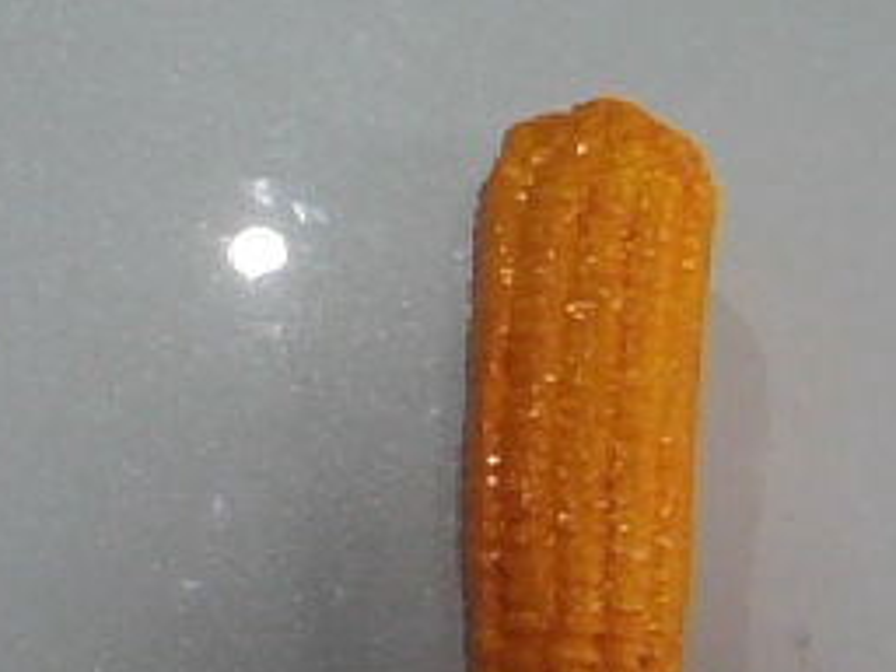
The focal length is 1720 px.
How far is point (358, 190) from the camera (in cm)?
36.6
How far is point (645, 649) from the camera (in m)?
0.286
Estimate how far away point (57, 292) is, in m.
0.356
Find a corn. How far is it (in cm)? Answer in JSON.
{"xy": [600, 201], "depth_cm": 31.3}
